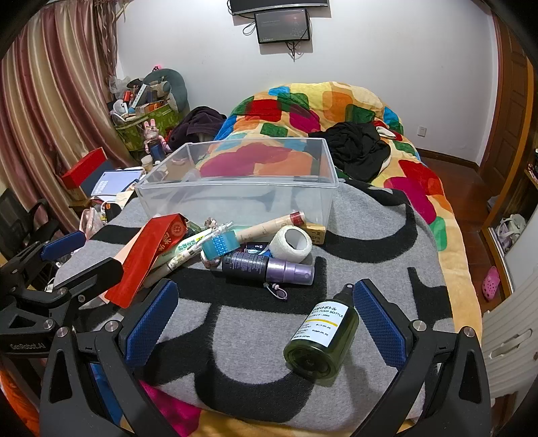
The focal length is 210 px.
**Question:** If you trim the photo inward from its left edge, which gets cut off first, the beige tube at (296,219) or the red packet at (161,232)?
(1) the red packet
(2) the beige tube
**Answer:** (1) the red packet

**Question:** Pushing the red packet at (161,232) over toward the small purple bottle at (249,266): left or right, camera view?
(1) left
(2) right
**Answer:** (2) right

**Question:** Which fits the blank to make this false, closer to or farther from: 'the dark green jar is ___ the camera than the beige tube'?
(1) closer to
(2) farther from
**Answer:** (2) farther from

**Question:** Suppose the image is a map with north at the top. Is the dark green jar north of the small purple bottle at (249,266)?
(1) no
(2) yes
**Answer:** (1) no

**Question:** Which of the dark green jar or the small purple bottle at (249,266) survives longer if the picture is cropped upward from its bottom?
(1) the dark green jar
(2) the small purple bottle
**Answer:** (2) the small purple bottle

